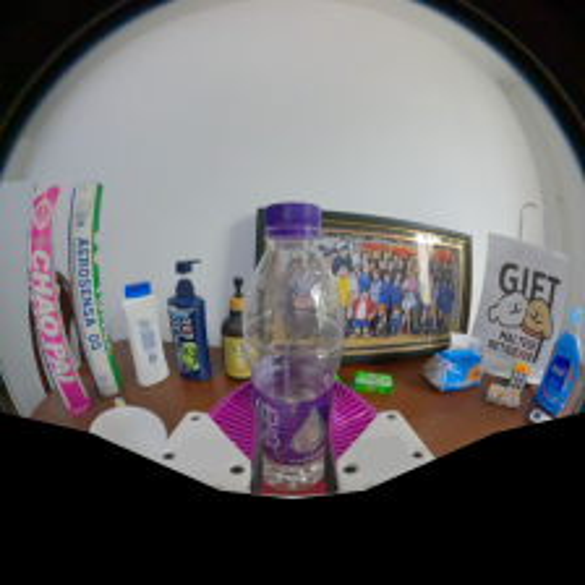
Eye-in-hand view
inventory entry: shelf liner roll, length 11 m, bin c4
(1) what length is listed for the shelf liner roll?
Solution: 11 m
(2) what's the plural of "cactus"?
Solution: cacti or cactuses
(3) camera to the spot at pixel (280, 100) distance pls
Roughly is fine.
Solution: Roughly 0.45 meters
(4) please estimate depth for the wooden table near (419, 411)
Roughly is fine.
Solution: Roughly 0.33 meters
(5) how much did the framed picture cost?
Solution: i can't tell its price from a photo.
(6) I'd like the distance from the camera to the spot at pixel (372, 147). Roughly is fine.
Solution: Roughly 0.50 meters
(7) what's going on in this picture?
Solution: a clear bottle with a purple cap stands close to the camera on a brown tabletop, with toiletries, a framed group photo and a white gift bag behind it.
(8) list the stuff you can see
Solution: clear bottle, pump bottles, framed group photo, gift bag, tall printed boxes, tissue-like pack
